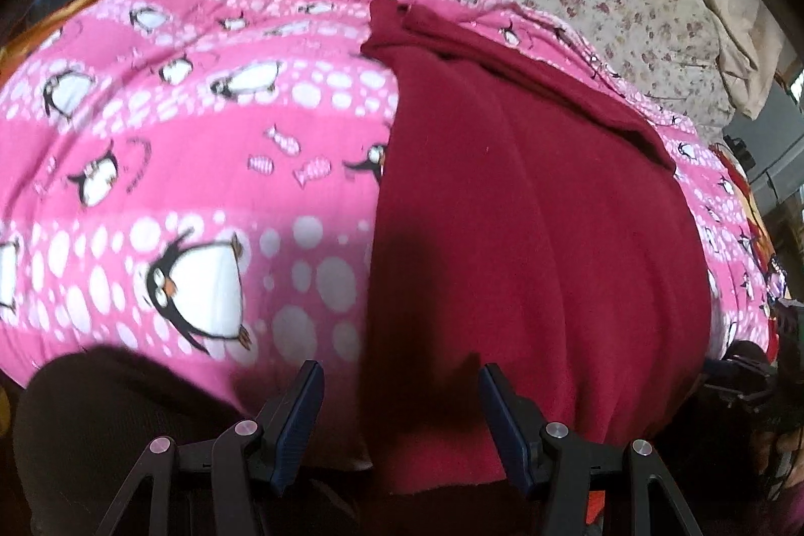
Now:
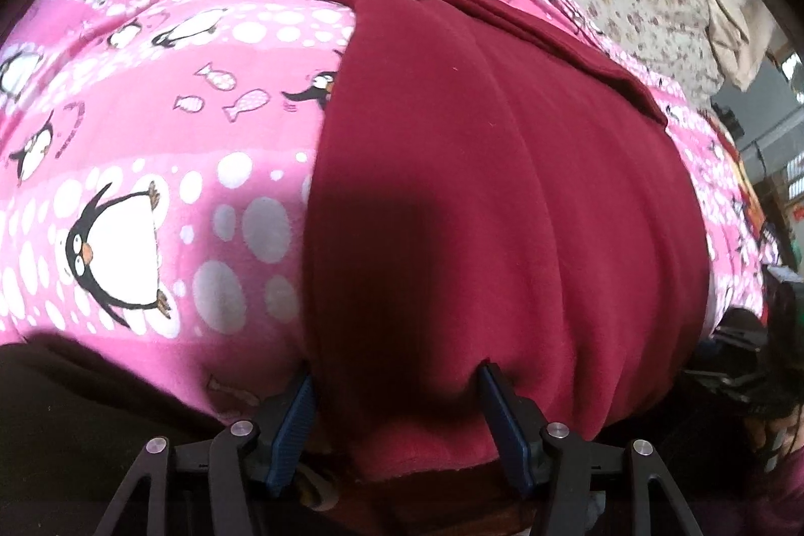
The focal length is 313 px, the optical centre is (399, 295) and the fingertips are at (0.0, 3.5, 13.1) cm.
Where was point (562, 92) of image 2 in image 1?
[577, 150]
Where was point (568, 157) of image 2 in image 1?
[579, 219]
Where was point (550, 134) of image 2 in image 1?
[564, 198]
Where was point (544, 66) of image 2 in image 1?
[562, 125]
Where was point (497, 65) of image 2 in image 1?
[519, 131]
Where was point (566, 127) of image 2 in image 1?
[579, 189]
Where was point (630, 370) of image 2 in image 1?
[630, 403]
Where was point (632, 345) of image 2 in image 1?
[631, 380]
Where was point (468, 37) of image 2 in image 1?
[495, 104]
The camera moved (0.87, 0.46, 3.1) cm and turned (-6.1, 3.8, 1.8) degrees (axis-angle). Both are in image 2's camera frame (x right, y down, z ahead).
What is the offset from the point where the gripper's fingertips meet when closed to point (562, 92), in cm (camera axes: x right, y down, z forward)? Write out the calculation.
Match in image 1: (577, 150)
Lens distortion: too large to triangulate
Estimated depth ≈ 15.9 cm
Right of the camera ≈ 11.2 cm
Down from the camera ≈ -14.0 cm
From the fingertips = (right, down, depth) − fingertips = (11.2, -14.0, 15.9) − (0.0, 3.5, 13.1) = (11.2, -17.5, 2.8) cm
Between the fingers? no
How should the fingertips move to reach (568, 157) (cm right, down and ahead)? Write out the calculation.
Match in image 1: (579, 219)
Lens distortion: too large to triangulate
Estimated depth ≈ 13.7 cm
Right of the camera ≈ 9.0 cm
Down from the camera ≈ -7.3 cm
From the fingertips = (right, down, depth) − fingertips = (9.0, -7.3, 13.7) − (0.0, 3.5, 13.1) = (9.0, -10.8, 0.6) cm
Between the fingers? no
